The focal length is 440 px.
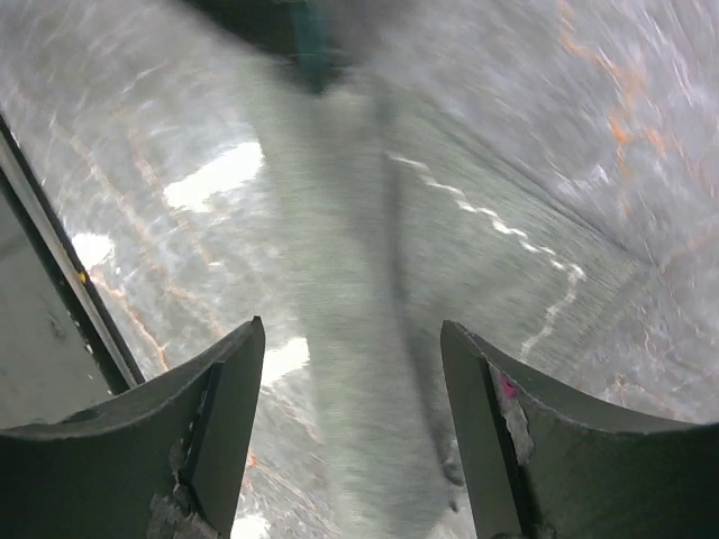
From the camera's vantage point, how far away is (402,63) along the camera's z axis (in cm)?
21.9

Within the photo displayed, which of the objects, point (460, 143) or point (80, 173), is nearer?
point (460, 143)

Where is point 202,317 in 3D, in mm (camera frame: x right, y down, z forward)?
(-90, 27, 257)

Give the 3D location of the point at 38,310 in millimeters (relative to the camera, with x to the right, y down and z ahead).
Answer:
(-197, 25, 268)

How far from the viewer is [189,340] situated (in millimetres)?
261

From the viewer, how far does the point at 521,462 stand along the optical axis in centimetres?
8.0

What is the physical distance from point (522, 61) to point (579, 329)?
140mm

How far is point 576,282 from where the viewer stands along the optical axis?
0.745ft

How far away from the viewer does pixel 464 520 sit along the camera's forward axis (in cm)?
25.9

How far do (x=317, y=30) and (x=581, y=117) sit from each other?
0.133m

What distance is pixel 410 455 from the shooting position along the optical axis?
0.669ft

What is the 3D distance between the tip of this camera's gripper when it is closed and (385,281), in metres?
0.062

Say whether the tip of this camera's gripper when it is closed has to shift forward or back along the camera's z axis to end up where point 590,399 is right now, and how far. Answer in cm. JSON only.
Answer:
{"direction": "back", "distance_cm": 6.6}

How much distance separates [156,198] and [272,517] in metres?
0.207

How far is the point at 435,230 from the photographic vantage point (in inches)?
9.12

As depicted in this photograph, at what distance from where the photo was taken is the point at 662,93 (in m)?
0.207

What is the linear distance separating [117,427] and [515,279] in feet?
0.671

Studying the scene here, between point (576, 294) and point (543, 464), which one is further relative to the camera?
point (576, 294)

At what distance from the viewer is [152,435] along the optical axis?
0.070 metres

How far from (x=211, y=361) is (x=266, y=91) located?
0.469 feet

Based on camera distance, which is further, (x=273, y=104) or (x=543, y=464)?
(x=273, y=104)

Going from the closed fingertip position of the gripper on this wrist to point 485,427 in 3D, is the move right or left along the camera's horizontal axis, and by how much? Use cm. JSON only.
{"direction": "right", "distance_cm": 3.2}

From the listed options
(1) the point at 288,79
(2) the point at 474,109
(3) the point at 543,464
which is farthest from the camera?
(2) the point at 474,109

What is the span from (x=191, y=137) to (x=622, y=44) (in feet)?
0.728

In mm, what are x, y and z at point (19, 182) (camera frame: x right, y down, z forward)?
(-200, -52, 257)

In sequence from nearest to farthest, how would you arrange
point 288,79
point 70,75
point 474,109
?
point 288,79, point 474,109, point 70,75

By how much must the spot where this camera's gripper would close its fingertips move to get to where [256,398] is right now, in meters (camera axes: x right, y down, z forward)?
(-0.030, 0.020, -0.008)
